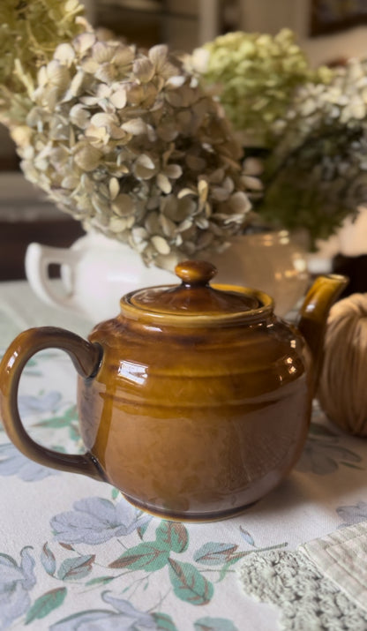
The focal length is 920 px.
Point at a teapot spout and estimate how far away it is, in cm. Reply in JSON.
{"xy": [318, 317], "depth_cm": 59.7}
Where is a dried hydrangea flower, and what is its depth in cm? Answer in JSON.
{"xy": [135, 149], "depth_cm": 62.2}
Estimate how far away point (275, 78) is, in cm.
82.5
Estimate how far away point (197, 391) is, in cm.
50.7
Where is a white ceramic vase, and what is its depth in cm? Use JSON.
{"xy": [128, 273], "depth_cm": 73.4}
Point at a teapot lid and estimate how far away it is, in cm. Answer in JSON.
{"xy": [198, 296], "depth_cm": 54.9}
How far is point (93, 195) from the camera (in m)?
0.636
